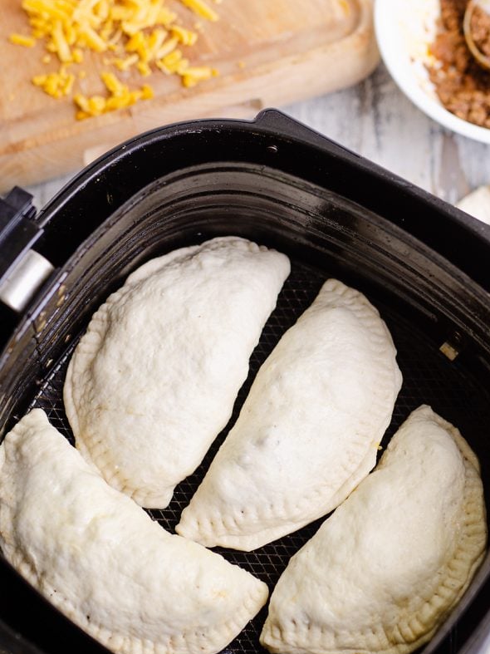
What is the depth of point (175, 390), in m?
0.698
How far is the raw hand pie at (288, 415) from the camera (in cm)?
69.6
